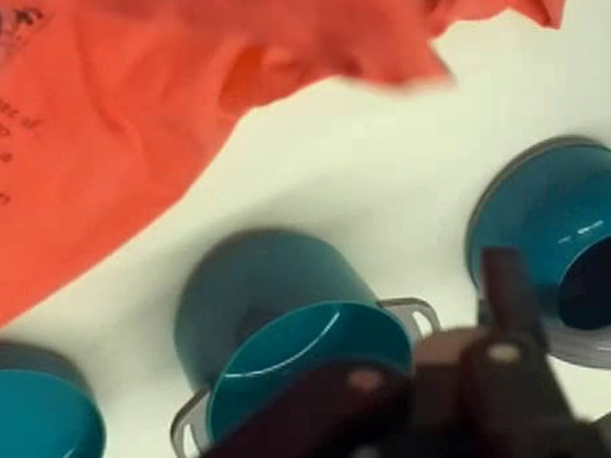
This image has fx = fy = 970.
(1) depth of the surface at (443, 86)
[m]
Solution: 0.53
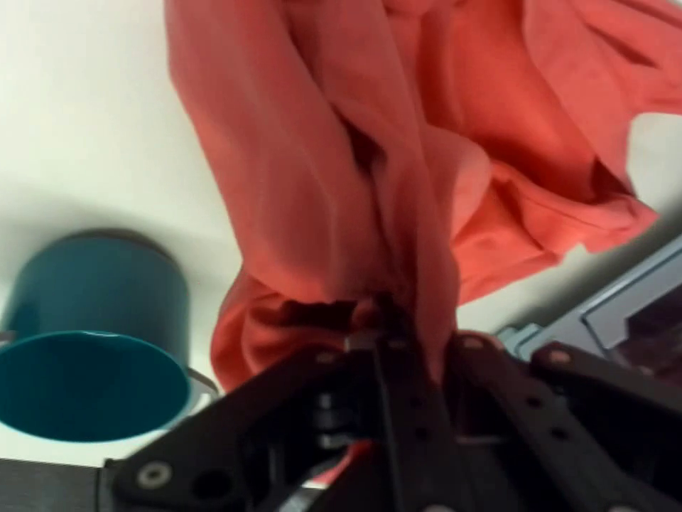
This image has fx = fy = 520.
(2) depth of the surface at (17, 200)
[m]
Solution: 0.28
